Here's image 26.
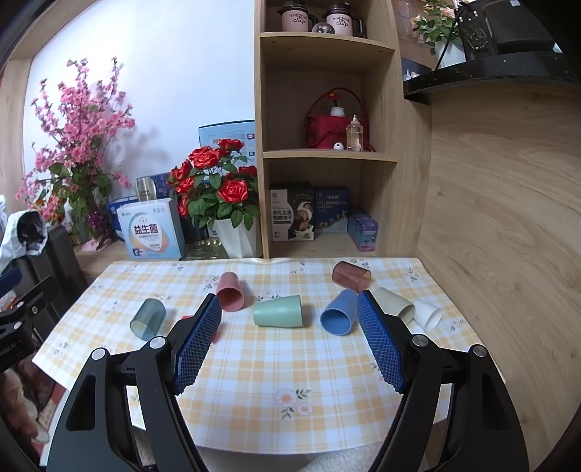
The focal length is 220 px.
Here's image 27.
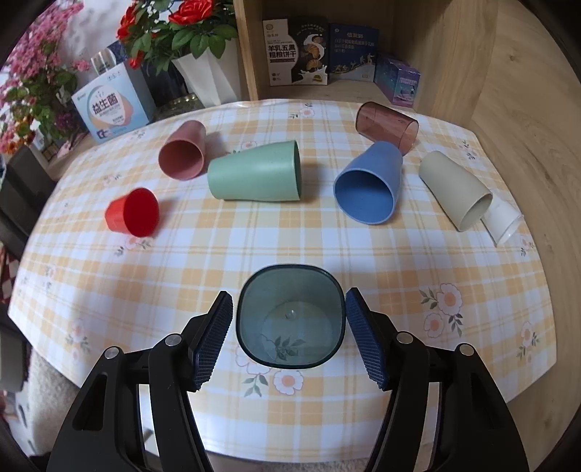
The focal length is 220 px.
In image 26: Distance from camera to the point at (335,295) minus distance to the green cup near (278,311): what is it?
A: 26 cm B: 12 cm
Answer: B: 12 cm
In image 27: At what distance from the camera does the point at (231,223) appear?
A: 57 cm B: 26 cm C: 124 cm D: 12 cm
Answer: B: 26 cm
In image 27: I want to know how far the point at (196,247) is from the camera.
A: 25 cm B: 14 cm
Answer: A: 25 cm
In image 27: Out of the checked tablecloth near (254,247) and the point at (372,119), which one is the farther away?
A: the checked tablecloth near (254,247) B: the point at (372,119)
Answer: B: the point at (372,119)
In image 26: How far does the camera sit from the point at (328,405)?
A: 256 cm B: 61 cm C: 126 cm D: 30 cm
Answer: D: 30 cm
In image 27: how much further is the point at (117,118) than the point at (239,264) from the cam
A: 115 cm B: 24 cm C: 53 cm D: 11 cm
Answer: B: 24 cm
